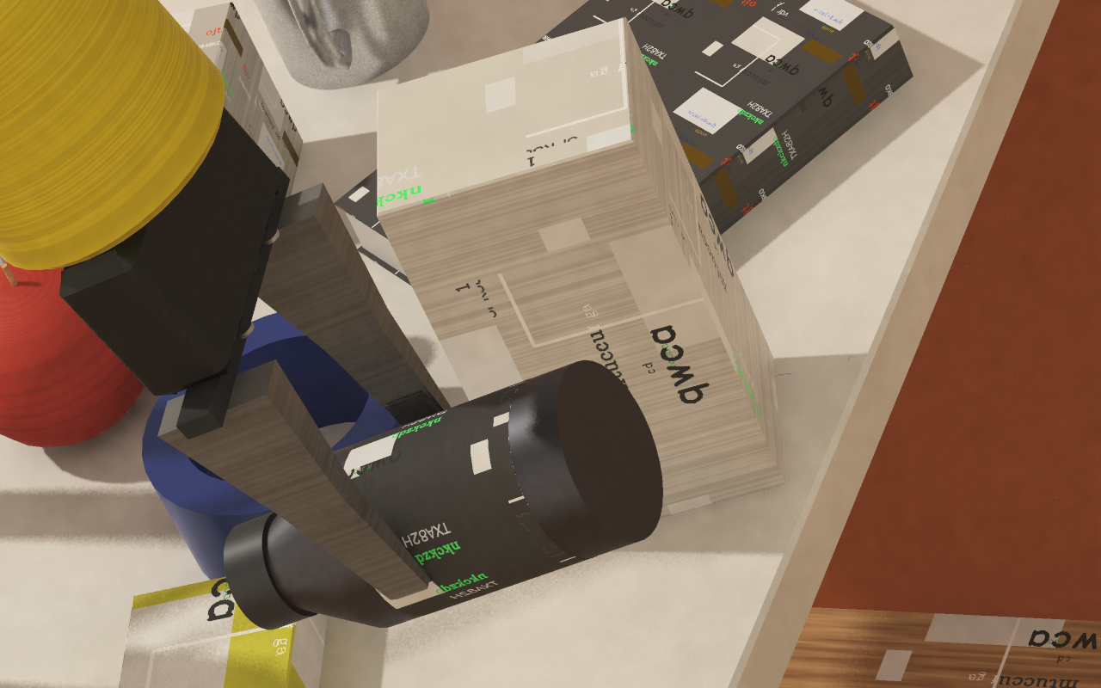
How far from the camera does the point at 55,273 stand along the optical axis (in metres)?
1.746

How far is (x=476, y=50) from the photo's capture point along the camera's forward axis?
1.878 m

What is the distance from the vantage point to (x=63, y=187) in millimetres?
1065

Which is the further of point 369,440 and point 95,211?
point 369,440

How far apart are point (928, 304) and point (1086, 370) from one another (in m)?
0.667

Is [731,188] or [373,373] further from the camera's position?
[731,188]

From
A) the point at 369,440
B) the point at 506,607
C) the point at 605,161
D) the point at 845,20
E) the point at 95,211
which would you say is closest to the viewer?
the point at 95,211

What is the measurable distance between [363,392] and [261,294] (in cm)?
54.8

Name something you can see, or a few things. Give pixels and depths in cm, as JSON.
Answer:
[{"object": "box", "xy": [580, 249], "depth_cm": 154.7}]

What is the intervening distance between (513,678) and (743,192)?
0.241 metres

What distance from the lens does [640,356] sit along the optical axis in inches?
62.23

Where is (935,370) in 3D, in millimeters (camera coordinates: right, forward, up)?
(207, 2398, -14)

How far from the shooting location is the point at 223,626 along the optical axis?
1.633 m

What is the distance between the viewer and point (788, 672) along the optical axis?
100.86 inches

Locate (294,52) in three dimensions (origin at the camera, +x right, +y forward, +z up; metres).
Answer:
(-0.108, 1.885, 0.123)

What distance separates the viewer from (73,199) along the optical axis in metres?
1.067

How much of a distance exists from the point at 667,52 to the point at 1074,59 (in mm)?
455

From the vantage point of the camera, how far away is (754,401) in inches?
63.34
